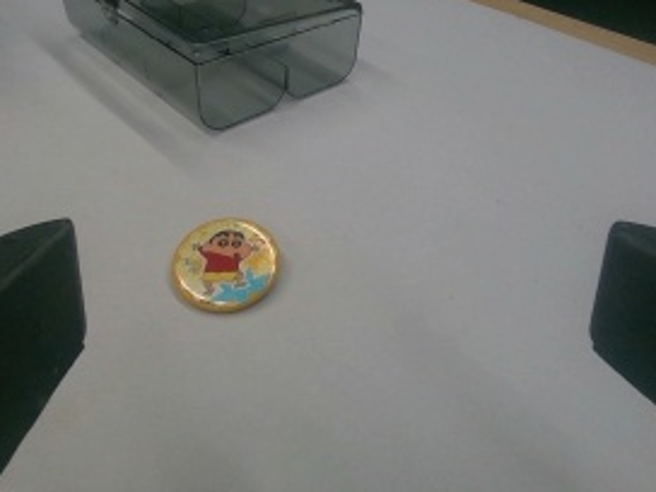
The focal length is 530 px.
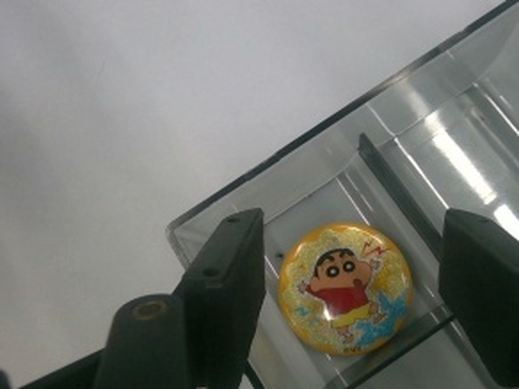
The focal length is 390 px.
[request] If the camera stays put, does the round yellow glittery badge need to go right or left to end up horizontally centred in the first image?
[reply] Right.
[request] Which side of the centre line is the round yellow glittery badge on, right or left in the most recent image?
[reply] Right.
